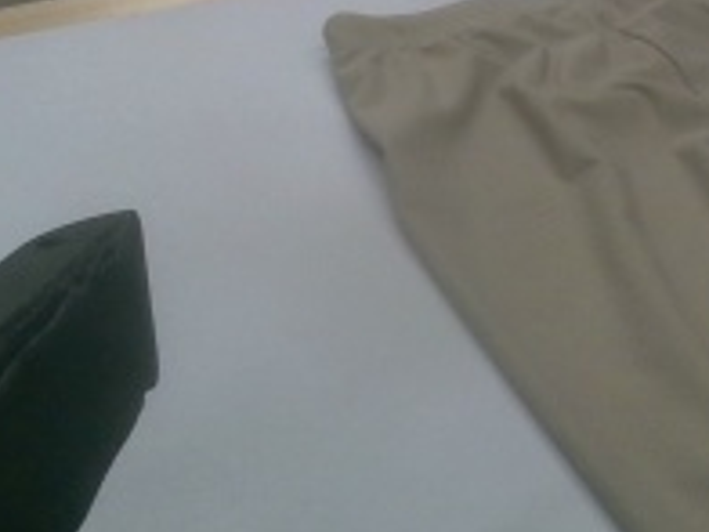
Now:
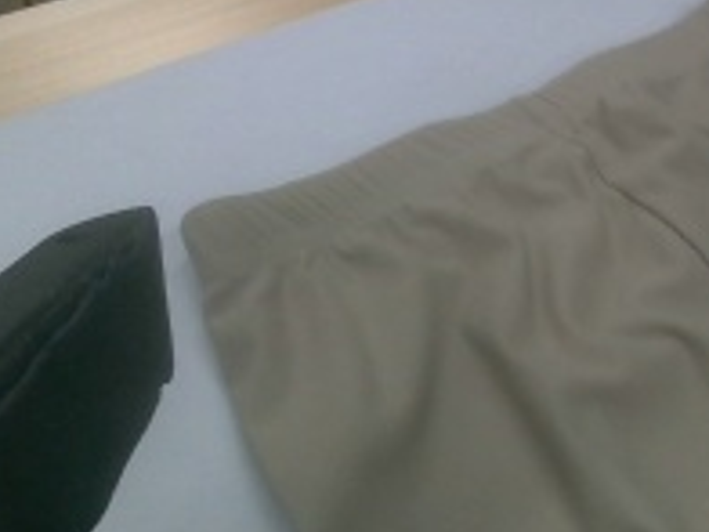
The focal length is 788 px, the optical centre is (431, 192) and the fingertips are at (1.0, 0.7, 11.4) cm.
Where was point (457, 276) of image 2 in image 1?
[498, 63]
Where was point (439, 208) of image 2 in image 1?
[491, 30]
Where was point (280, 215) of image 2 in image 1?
[386, 26]
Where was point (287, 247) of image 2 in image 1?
[388, 41]
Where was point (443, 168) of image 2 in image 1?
[496, 13]
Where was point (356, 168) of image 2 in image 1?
[438, 11]
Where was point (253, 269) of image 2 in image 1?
[366, 47]
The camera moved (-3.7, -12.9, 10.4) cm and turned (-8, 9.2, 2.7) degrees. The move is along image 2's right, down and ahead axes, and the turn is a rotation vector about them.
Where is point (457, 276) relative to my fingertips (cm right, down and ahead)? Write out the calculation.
Match in image 1: (498, 63)
Lens distortion: small
Corrected for the turn = (498, 63) rotated by (8, -9.2, -2.7) degrees = (362, -54)
Disparity in y = -54 - 276 = -330 px
Pixels from centre = -54 - 192 = -246 px
Depth = (focal length * move down - pixels from centre * move ahead) / disparity = (788 * (-12.9) - (-246) * 10.4) / (-330) = (-10165.2 - (-2558.4)) / (-330) = -7606.8 / (-330) = 23.1 cm
Right of the camera = (x - centre x) * depth / focal length = (457 - 431) * 23.1 / 788 = 0.8 cm
Down from the camera = (y - centre y) * depth / focal length = (276 - 192) * 23.1 / 788 = 2.5 cm
From the fingertips = (right, down, depth) - fingertips = (0.8, 2.5, 23.1) - (1.0, 0.7, 11.4) = (-0.2, 1.8, 11.7) cm
Between the fingers? no
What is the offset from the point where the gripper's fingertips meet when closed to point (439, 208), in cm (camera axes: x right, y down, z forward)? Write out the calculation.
Match in image 1: (491, 30)
Lens distortion: small
Corrected for the turn = (491, 30) rotated by (8, -9.2, -2.7) degrees = (353, -89)
Disparity in y = -89 - 208 = -297 px
Pixels from centre = -89 - 192 = -281 px
Depth = (focal length * move down - pixels from centre * move ahead) / disparity = (788 * (-12.9) - (-281) * 10.4) / (-297) = (-10165.2 - (-2922.4)) / (-297) = -7242.8 / (-297) = 24.4 cm
Right of the camera = (x - centre x) * depth / focal length = (439 - 431) * 24.4 / 788 = 0.2 cm
Down from the camera = (y - centre y) * depth / focal length = (208 - 192) * 24.4 / 788 = 0.5 cm
From the fingertips = (right, down, depth) - fingertips = (0.2, 0.5, 24.4) - (1.0, 0.7, 11.4) = (-0.8, -0.2, 13.0) cm
Between the fingers? no
